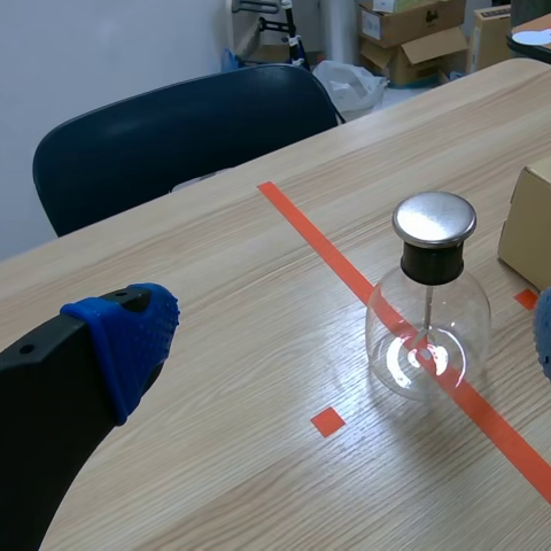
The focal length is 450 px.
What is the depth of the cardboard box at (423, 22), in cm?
226.7
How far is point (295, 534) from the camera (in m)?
0.297
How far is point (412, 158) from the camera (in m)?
0.573
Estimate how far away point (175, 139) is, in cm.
61.6
